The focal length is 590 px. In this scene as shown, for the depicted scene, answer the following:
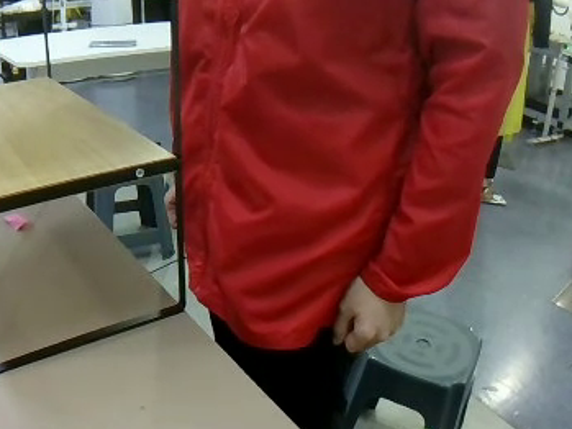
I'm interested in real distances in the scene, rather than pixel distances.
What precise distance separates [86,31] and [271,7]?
76.22 inches

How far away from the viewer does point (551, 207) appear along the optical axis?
10.566ft

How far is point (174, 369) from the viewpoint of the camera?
495 millimetres

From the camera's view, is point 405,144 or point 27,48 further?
point 27,48

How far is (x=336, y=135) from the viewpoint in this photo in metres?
0.605

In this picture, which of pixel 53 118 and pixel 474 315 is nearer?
pixel 53 118

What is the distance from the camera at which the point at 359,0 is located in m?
0.552

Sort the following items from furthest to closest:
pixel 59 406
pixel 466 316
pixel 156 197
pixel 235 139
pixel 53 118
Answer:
pixel 156 197 > pixel 466 316 > pixel 235 139 > pixel 53 118 > pixel 59 406

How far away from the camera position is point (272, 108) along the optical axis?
2.005ft

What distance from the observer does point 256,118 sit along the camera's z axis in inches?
24.68

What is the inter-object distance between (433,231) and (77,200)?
0.489m

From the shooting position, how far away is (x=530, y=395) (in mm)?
1771

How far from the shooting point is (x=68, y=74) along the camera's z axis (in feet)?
5.671

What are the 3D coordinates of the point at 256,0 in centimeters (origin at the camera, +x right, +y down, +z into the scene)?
(-2.7, -22.5, 59.2)

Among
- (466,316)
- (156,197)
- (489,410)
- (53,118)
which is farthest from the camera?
(156,197)

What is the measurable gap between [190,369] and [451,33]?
0.398m

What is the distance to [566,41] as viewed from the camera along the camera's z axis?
402.1 cm

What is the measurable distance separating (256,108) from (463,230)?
25.2cm

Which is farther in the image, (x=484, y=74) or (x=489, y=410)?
(x=489, y=410)

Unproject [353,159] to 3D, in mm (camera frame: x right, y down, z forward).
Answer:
(71, -58, 614)

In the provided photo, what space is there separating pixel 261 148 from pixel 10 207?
0.294 meters

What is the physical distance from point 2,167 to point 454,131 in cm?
42.6

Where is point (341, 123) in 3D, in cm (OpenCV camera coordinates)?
(5.8, -9.4, 60.2)
